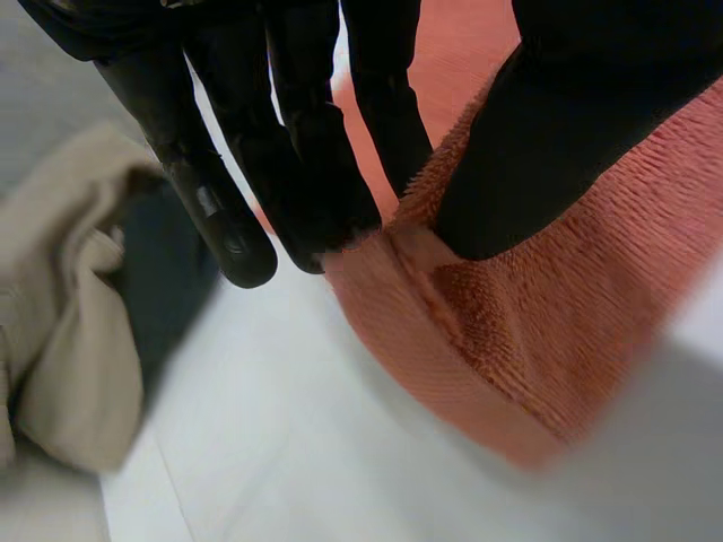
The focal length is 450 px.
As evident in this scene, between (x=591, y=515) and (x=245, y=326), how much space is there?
0.23 meters

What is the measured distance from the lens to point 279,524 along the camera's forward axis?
0.726 ft

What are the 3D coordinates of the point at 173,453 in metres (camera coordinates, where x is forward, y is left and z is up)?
(0.291, 0.125, -0.118)

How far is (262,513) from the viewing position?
0.757 feet

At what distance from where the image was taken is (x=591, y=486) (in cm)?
14.8

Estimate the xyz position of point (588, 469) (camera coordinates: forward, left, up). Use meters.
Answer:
(0.150, -0.077, -0.067)

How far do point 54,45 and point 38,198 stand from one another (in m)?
0.37

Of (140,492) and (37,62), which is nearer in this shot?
(140,492)

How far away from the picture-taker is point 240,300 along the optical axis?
31.7 cm

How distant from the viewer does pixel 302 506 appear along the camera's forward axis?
0.22 metres

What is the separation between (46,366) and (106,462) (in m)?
0.08

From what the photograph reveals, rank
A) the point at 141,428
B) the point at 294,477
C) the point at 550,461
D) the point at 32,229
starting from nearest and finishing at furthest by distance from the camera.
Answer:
the point at 550,461 → the point at 294,477 → the point at 32,229 → the point at 141,428

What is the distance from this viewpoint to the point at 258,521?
23.0 centimetres

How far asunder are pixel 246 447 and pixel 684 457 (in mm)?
210

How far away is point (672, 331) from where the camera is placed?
0.504 ft

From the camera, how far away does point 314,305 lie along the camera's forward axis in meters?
0.27

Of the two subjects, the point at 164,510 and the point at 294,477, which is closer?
the point at 294,477

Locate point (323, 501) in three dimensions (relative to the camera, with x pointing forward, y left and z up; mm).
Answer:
(210, 18, -108)

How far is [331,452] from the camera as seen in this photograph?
218 millimetres

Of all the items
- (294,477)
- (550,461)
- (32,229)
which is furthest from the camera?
(32,229)

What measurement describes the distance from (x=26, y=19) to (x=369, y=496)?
640 mm

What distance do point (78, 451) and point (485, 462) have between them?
0.28m

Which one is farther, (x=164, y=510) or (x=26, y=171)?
(x=26, y=171)
